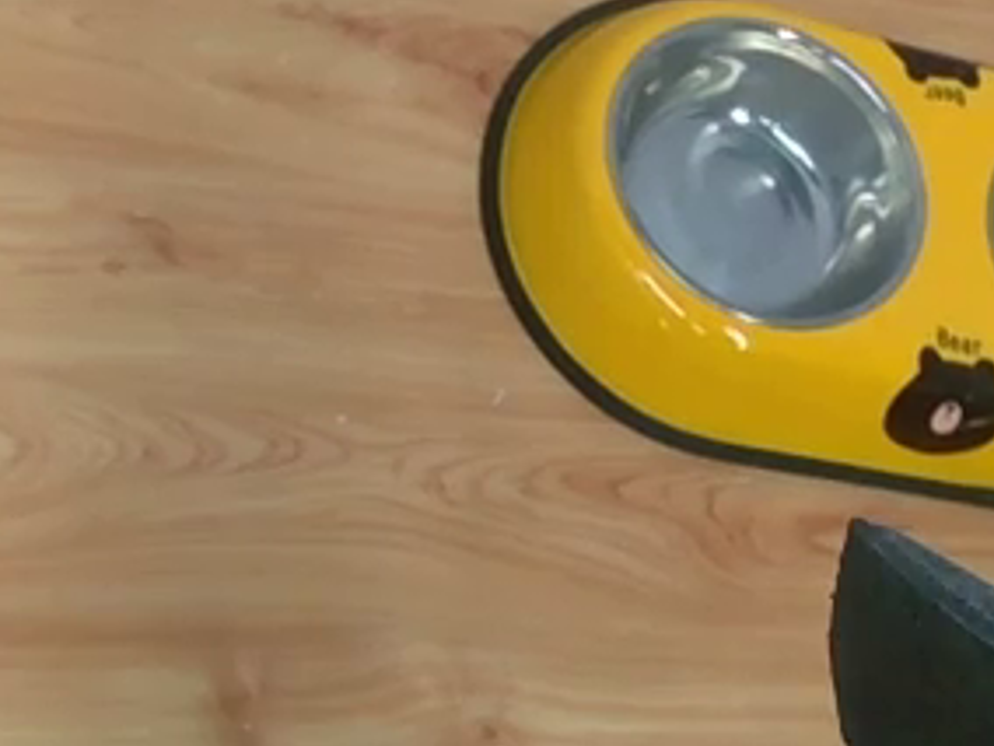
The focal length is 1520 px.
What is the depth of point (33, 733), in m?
0.506
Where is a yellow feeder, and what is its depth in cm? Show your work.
Position in the image: (866, 257)
Edges: (835, 475), (920, 49)
Apparent size = √((920 − 835)² + (475 − 49)²) = 434 px
True size ≈ 19.0 cm
Depth = focal length × true size / apparent size = 1520 × 19.0 / 434 = 66.5 cm
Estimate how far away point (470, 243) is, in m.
0.614
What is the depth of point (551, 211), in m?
0.600
